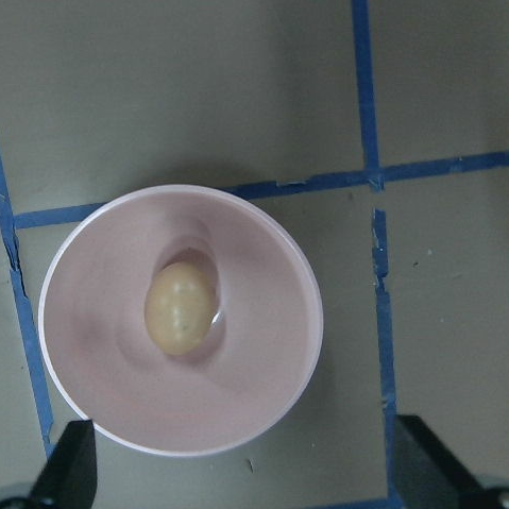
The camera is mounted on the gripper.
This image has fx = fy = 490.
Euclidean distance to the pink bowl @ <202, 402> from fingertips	0.147 metres
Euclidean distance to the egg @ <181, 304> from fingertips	0.135 metres
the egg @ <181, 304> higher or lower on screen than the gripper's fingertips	higher
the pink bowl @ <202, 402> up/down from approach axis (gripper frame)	down 0.048 metres
